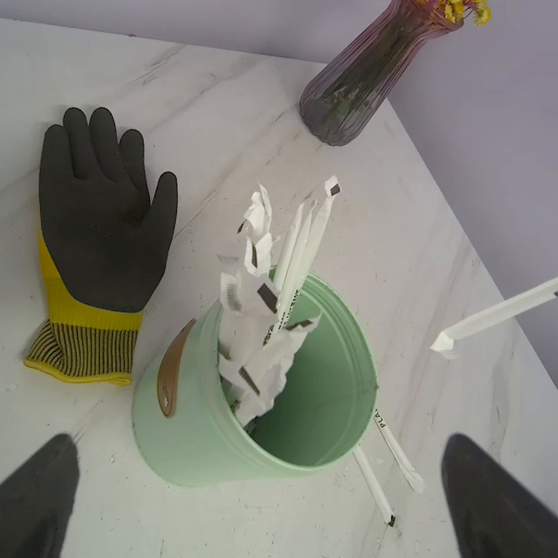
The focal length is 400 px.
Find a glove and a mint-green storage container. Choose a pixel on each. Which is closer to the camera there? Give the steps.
Glove: at (107, 232), depth ≈ 34.2 cm
Mint-green storage container: at (198, 447), depth ≈ 22.0 cm
Compare the depths: 22.0 < 34.2
Closer: mint-green storage container
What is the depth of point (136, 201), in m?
0.369
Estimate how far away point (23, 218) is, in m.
0.328
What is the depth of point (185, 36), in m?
0.552
